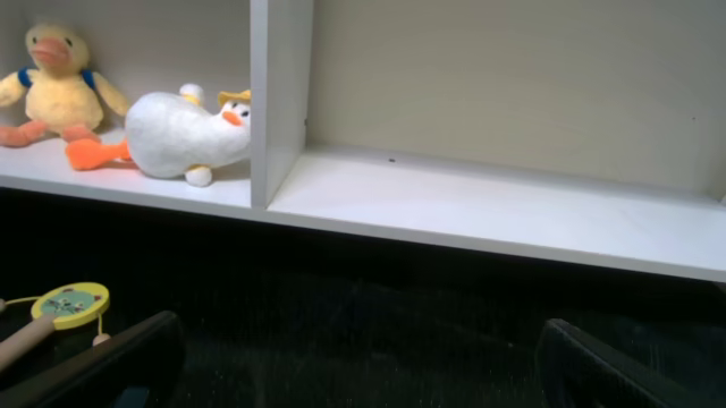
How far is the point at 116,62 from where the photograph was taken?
1.414ft

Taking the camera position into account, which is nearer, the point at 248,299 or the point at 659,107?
the point at 248,299

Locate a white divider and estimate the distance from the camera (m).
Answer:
[278, 102], 0.314 m

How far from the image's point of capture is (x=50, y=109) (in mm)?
370

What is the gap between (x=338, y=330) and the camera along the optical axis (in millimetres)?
311

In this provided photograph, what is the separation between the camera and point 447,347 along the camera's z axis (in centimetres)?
30.6

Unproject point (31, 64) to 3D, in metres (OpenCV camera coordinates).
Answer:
(-0.366, -0.159, 0.406)

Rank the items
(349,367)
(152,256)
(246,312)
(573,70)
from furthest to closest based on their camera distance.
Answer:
1. (573,70)
2. (152,256)
3. (246,312)
4. (349,367)

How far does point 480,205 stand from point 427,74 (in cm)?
17.6

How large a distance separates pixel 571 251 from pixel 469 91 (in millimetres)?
227

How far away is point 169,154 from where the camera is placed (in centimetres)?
31.6

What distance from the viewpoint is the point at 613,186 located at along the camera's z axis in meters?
0.459

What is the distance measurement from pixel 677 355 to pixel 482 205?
0.208 metres

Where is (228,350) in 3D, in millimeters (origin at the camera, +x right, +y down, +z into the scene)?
(-102, 108, 279)

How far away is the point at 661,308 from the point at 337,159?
1.222ft

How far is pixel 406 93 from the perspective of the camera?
0.448m

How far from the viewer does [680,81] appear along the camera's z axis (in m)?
0.427

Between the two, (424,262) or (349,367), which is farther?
(424,262)
